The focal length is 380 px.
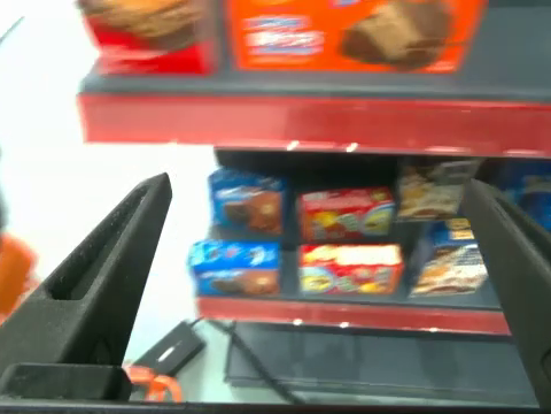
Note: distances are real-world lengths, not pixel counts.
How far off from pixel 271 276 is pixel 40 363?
0.484m

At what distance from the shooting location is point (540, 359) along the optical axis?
0.083 meters

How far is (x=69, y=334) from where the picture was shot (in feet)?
0.233

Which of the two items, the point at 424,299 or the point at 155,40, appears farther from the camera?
the point at 424,299

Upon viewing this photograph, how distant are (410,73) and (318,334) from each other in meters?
0.753

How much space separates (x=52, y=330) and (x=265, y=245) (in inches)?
18.89

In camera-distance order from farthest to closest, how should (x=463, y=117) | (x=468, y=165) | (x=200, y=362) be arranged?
1. (x=200, y=362)
2. (x=468, y=165)
3. (x=463, y=117)

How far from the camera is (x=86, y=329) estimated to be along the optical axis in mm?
75

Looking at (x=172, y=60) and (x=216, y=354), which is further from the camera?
(x=216, y=354)

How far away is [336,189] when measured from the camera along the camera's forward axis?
60.0cm

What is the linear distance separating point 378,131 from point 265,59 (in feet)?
0.322

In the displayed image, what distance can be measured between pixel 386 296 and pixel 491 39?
39.1 centimetres

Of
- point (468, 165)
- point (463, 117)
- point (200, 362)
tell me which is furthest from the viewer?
point (200, 362)

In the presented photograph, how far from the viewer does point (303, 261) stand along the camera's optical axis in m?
0.546

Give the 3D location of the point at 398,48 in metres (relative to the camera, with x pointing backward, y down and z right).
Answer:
(-0.263, -0.111, 0.087)

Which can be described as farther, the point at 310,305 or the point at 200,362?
the point at 200,362

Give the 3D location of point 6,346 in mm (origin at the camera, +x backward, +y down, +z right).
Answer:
(-69, 25, -49)

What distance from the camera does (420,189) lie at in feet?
1.762

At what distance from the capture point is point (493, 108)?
0.856 ft

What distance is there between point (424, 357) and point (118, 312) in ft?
3.066

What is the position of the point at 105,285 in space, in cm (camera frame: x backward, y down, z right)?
(-8.3, 1.7, -3.7)

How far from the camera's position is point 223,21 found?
260mm

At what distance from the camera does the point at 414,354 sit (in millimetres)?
876
